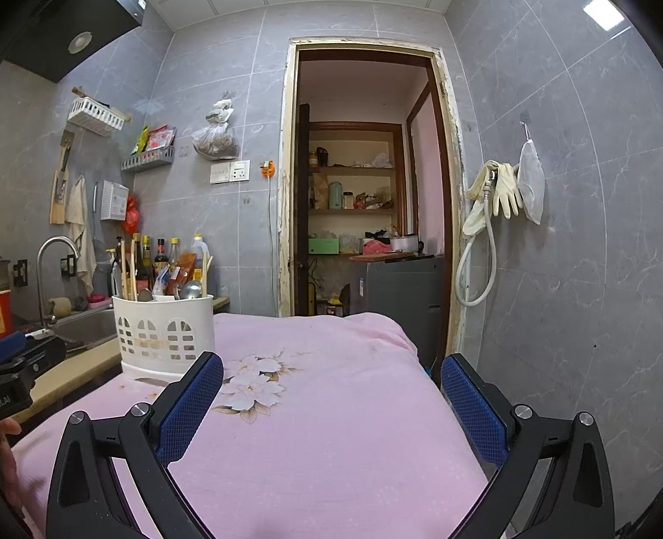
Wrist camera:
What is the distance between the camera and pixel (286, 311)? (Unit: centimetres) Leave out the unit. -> 100.7
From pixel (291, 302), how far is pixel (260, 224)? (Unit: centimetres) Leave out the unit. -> 32.6
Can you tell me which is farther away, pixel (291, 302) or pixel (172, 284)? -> pixel (291, 302)
